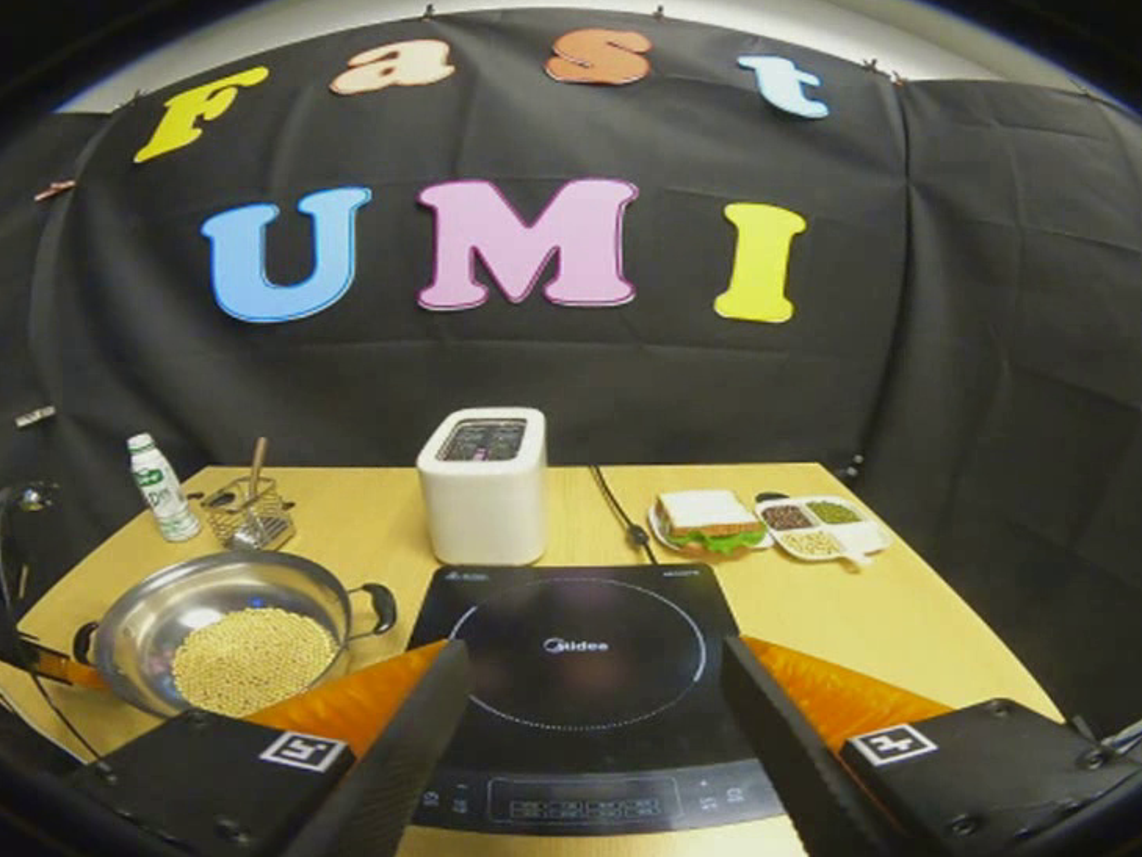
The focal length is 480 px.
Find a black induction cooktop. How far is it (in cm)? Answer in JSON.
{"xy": [599, 749], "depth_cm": 26.1}
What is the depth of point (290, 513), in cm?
62.4
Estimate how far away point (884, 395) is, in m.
0.859
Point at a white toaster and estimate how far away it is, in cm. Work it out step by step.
Position in the image: (481, 459)
Opposite edges: (422, 486), (544, 486)
Size in pixels = 544 - 422 = 122 px
Real size: about 12.3 cm
Depth = focal length * real size / size in pixels = 480 * 12.3 / 122 = 48.4 cm
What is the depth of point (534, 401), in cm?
80.9
